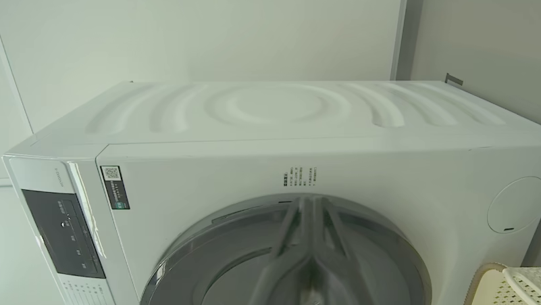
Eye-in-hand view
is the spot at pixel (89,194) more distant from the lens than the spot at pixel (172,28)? No
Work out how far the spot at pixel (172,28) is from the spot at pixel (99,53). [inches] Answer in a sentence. They're about 7.7 inches apart.
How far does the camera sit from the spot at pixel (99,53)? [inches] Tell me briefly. Close to 34.8 inches.
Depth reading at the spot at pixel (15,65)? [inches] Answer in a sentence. I'd say 34.6 inches.
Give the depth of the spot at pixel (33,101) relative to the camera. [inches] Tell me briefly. 35.7 inches or so.
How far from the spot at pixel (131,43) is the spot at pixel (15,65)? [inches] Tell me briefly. ~11.5 inches
